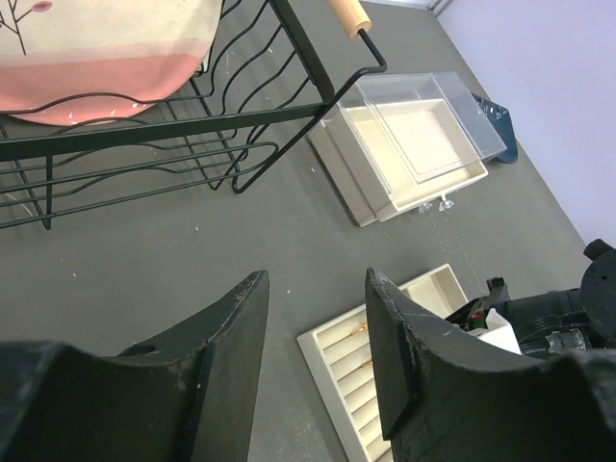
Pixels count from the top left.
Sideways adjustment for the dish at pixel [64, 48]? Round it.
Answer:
0.19 metres left
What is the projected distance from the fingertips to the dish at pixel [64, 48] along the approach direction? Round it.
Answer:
Approx. 0.20 metres
